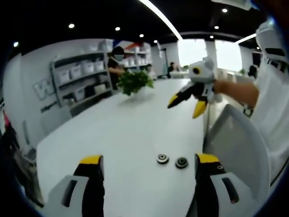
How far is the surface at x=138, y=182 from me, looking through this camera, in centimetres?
24.7
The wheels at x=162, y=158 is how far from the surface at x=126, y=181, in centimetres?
15.2
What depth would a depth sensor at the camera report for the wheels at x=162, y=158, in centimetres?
30.4
